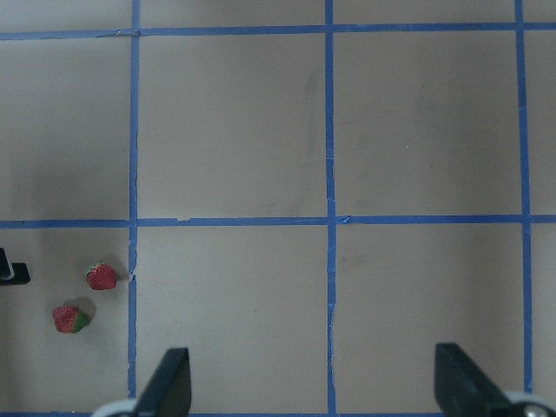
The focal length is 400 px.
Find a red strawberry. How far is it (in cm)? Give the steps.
Location: (101, 275)
Edges: (86, 277), (115, 277)
Size in the image = 115 - 86 = 29 px
True size ≈ 3.2 cm
Depth = focal length * true size / size in the image = 400 * 3.2 / 29 = 44.1 cm
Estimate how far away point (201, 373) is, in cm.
49.1
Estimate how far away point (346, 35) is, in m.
0.50
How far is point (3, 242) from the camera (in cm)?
49.6
